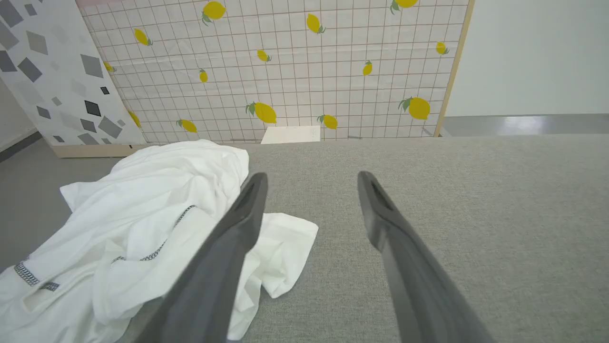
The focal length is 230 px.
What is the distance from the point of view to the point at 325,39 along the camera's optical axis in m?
0.765

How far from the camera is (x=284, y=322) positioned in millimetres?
191

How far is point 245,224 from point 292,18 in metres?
0.810

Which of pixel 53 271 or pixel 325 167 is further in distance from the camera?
pixel 325 167

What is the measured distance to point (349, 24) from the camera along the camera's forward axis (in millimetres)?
734

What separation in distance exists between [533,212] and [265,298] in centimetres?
30.4

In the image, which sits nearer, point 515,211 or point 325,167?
point 515,211

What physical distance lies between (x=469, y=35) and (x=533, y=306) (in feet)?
3.405

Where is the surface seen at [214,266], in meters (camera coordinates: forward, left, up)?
(0.065, 0.025, -0.029)

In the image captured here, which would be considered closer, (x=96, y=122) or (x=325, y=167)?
(x=325, y=167)

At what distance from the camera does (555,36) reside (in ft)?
2.802

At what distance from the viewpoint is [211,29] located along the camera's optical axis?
2.516 feet

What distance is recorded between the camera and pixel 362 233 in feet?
0.827

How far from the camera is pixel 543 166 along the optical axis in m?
0.322

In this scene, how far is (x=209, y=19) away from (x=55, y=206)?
95.1 cm

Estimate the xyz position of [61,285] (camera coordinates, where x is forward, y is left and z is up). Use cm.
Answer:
(18.5, 20.4, -10.5)

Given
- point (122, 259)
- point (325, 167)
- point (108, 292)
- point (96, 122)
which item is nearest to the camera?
point (108, 292)

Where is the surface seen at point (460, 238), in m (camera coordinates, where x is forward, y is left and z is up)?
(0.234, -0.161, -0.078)

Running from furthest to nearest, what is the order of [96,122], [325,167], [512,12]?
1. [96,122]
2. [512,12]
3. [325,167]

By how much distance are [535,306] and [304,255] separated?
0.200 meters

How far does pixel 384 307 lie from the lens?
193mm

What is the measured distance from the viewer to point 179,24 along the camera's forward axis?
762 millimetres

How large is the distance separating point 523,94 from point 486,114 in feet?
0.531
